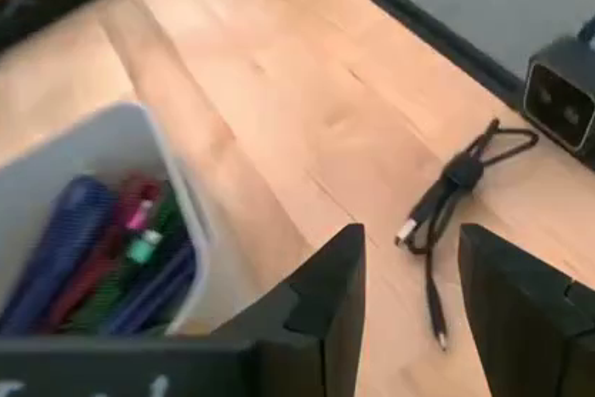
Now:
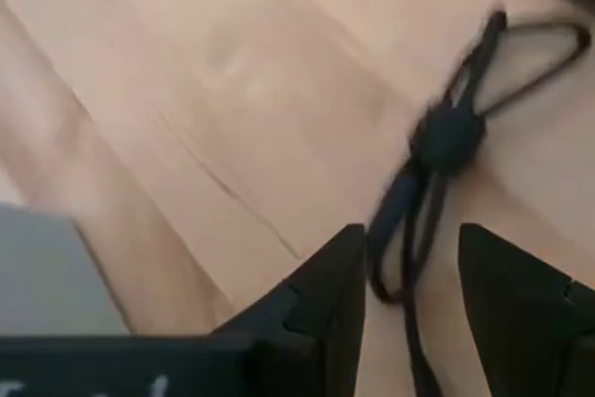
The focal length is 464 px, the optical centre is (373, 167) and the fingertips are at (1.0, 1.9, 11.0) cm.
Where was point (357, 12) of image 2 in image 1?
[418, 112]
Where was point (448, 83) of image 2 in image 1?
[468, 147]
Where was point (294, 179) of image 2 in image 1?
[367, 189]
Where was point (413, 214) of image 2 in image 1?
[438, 210]
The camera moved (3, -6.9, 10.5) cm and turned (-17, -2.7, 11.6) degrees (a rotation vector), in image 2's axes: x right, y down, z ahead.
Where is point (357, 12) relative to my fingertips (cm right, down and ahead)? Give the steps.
In image 1: (418, 112)
Lens distortion: small
Corrected for the turn = (418, 112) rotated by (17, 2.7, -11.6) degrees = (417, -48)
Shift in x = 417 - 357 = 60 px
Pixels from centre = 417 - 373 = 44 px
Depth = (focal length * move right - pixels from centre * move ahead) / shift = (464 * 3 - 44 * 10.5) / 60 = (1392 - 462) / 60 = 930 / 60 = 15.5 cm
Right of the camera = (x - centre x) * depth / focal length = (357 - 373) * 15.5 / 464 = -0.5 cm
Down from the camera = (y - centre y) * depth / focal length = (12 - 167) * 15.5 / 464 = -5.2 cm
Offset = (right, down, depth) - fingertips = (-0.5, -5.2, 15.5) - (1.0, 1.9, 11.0) = (-1.5, -7.1, 4.5) cm
Between the fingers? no
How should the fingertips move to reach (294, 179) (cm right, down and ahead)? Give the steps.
In image 1: (367, 189)
Lens distortion: small
Corrected for the turn = (367, 189) rotated by (17, 2.7, -11.6) degrees = (379, 48)
Shift in y = 48 - 179 = -131 px
Pixels from centre = 48 - 167 = -119 px
Depth = (focal length * move down - pixels from centre * move ahead) / shift = (464 * (-6.9) - (-119) * 10.5) / (-131) = (-3201.6 - (-1249.5)) / (-131) = -1952.1 / (-131) = 14.9 cm
Right of the camera = (x - centre x) * depth / focal length = (294 - 373) * 14.9 / 464 = -2.5 cm
Down from the camera = (y - centre y) * depth / focal length = (179 - 167) * 14.9 / 464 = 0.4 cm
Offset = (right, down, depth) - fingertips = (-2.5, 0.4, 14.9) - (1.0, 1.9, 11.0) = (-3.5, -1.5, 3.9) cm
Between the fingers? no
